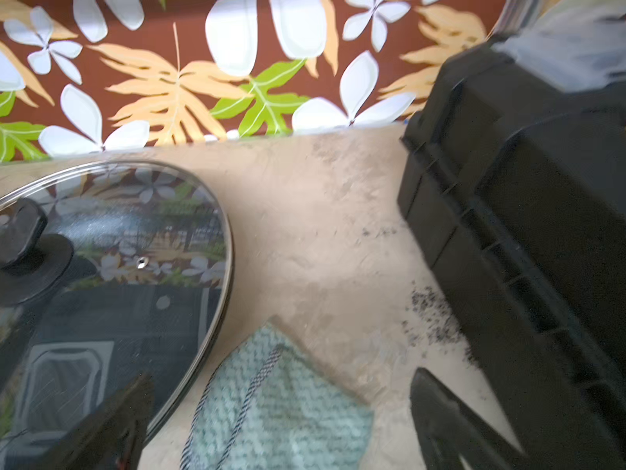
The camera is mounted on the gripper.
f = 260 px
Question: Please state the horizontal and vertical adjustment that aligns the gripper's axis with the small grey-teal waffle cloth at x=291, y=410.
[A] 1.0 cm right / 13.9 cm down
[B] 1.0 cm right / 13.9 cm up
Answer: [A] 1.0 cm right / 13.9 cm down

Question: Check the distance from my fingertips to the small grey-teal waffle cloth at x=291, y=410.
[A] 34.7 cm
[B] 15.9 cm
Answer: [B] 15.9 cm

